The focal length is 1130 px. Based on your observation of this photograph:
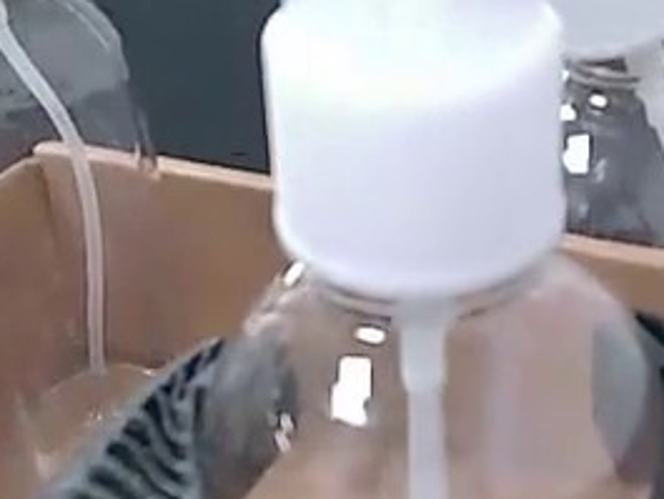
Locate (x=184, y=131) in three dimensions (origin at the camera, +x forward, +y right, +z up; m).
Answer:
(0.375, -0.047, 0.038)

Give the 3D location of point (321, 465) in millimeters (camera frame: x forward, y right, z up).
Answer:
(107, -1, -19)

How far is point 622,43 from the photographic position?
0.434ft

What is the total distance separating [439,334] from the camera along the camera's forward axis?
10.2cm

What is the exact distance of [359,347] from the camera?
10.5cm

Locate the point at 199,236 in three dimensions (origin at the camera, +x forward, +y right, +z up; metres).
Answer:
(0.248, -0.028, 0.003)

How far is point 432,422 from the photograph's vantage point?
10.3 cm

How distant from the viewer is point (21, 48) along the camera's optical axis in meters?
0.191

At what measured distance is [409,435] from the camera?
0.104m

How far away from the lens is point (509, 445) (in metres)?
0.104

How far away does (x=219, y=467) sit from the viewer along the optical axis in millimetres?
111

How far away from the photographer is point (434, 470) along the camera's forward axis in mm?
104
